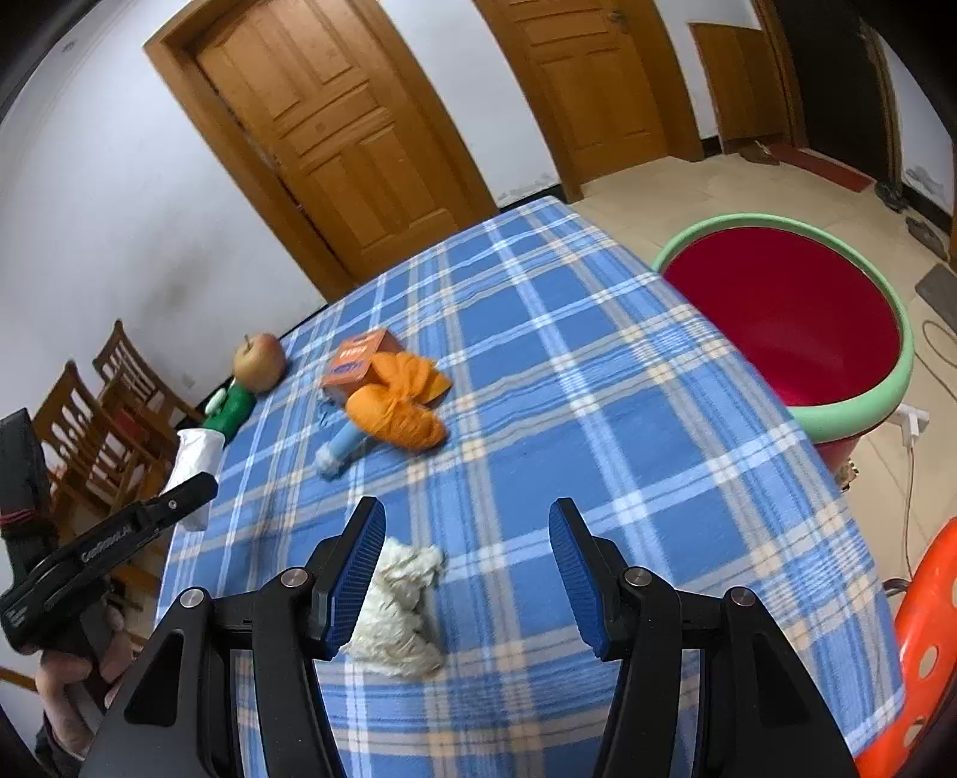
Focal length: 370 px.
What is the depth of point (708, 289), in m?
0.305
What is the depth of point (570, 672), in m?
0.115
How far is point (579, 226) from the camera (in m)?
0.324
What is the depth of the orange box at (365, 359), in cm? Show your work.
Physical size ≈ 6.3 cm
Edges: (321, 386), (397, 340)
Size in pixels = √((397 − 321)² + (386 − 340)²) = 89 px
Distance from the camera = focal length × physical size / size in pixels = 370 × 6.3 / 89 = 26.2 cm
